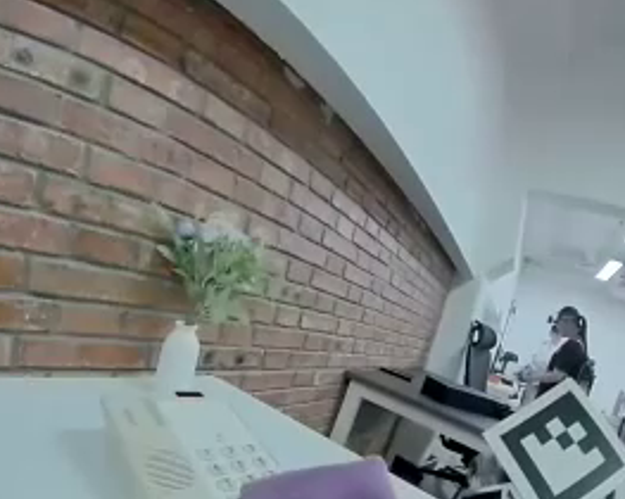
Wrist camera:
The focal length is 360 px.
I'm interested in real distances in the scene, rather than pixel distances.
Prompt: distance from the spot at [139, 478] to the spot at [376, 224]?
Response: 1215 mm

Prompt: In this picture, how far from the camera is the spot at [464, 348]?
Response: 2517 mm

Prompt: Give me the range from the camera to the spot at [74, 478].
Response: 222 mm

